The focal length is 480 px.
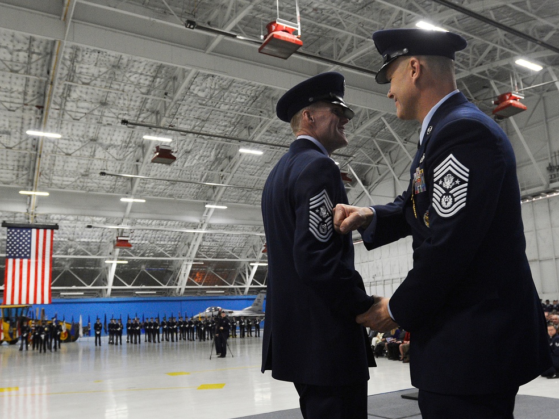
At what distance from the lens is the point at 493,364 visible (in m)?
1.09

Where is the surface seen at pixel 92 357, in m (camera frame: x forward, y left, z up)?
(14.31, 5.60, -4.45)

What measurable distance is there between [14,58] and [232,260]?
15729 mm

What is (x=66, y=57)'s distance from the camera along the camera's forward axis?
14883 mm

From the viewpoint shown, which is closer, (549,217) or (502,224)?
(502,224)

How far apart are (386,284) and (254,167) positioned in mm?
8893

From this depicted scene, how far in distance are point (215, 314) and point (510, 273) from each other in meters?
25.9

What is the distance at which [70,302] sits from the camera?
26495 millimetres

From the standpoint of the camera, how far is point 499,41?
599 inches

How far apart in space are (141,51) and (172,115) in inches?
199

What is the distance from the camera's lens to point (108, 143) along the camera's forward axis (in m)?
19.5

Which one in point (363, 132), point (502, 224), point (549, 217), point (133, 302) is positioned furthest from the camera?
point (133, 302)

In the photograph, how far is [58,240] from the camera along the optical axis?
24635 millimetres

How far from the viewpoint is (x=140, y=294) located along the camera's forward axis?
29015mm

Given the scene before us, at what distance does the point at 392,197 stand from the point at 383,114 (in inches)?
247

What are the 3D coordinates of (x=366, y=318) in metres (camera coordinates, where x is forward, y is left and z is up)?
(1.40, -0.26, -0.32)

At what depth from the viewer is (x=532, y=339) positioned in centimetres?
114

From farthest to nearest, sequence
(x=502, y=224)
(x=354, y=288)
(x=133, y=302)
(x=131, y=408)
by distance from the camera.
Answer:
(x=133, y=302) > (x=131, y=408) > (x=354, y=288) > (x=502, y=224)

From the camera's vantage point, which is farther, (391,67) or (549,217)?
(549,217)

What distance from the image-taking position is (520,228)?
118 centimetres

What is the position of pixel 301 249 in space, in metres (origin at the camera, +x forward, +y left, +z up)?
(1.46, -0.07, -0.12)

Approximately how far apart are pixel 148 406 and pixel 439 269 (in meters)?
5.56

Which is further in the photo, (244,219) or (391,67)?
(244,219)
